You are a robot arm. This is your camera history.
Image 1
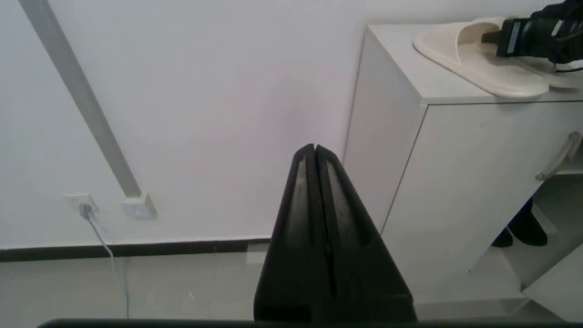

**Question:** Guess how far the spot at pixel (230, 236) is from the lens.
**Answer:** Approx. 43.4 inches

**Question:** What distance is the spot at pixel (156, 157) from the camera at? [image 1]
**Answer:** Approx. 32.4 inches

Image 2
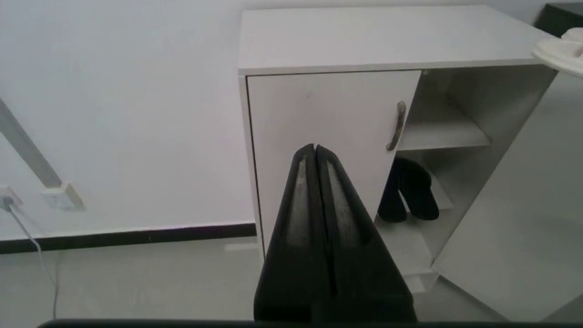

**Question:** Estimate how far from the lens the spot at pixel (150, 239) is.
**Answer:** Approx. 45.5 inches

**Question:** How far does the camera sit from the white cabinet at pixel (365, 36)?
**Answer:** Approx. 20.1 inches

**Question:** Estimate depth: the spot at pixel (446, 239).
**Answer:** Approx. 34.6 inches

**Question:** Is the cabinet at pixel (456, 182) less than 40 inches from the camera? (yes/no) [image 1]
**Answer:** Yes

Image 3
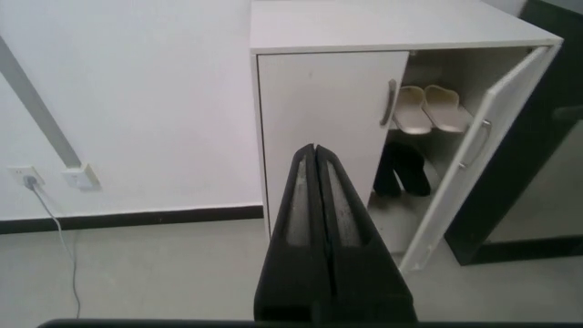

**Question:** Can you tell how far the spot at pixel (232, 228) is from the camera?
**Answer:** Approx. 49.1 inches

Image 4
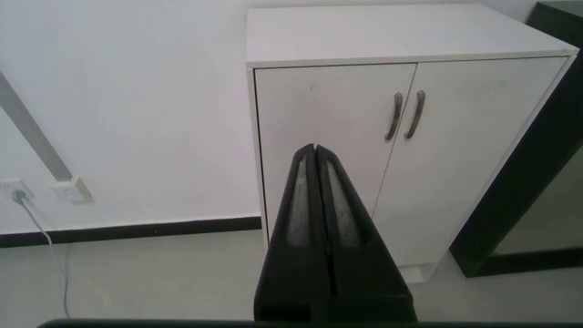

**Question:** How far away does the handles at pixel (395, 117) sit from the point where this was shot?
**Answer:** Approx. 21.6 inches

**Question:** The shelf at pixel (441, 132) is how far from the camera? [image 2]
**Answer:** Approx. 26.9 inches

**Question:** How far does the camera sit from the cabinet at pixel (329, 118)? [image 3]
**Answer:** Approx. 23.7 inches

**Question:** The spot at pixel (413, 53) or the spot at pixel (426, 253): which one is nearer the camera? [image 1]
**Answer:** The spot at pixel (413, 53)

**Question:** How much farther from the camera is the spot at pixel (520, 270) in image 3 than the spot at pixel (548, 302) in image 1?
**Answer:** 11.4 inches

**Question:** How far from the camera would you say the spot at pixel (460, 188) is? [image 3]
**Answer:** Approx. 31.4 inches

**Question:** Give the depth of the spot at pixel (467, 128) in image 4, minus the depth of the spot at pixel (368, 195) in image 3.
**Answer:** -7.2 inches

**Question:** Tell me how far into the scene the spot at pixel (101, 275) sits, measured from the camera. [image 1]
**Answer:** Approx. 43.2 inches

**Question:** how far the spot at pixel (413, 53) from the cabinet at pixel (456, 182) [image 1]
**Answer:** Approx. 8.9 inches

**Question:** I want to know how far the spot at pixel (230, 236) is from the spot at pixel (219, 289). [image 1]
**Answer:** Approx. 7.4 inches

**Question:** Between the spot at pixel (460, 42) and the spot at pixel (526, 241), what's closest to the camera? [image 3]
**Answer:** The spot at pixel (460, 42)

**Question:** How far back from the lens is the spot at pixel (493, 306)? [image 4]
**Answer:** Approx. 41.4 inches

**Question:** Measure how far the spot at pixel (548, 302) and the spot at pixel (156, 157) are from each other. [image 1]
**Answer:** Approx. 47.2 inches

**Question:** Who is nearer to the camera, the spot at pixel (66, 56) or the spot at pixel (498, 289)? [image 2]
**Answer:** The spot at pixel (66, 56)

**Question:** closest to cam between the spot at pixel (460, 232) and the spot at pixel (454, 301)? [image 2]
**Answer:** The spot at pixel (460, 232)

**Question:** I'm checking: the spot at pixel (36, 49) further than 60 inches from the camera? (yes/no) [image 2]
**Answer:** No

